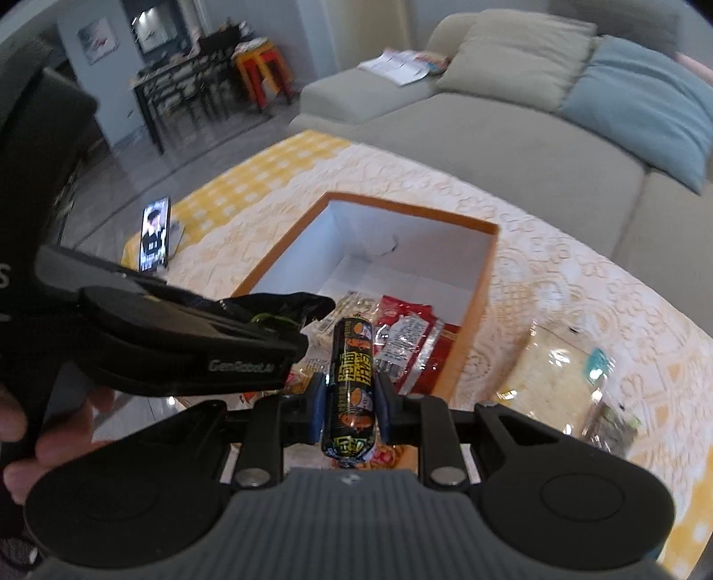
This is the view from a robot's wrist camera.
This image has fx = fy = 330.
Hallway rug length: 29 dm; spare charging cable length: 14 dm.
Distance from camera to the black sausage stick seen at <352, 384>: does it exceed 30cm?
No

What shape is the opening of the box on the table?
Rectangular

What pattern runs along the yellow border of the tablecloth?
Yellow and white checks

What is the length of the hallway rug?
29 dm

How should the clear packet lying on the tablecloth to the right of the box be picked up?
Gently, by its edges

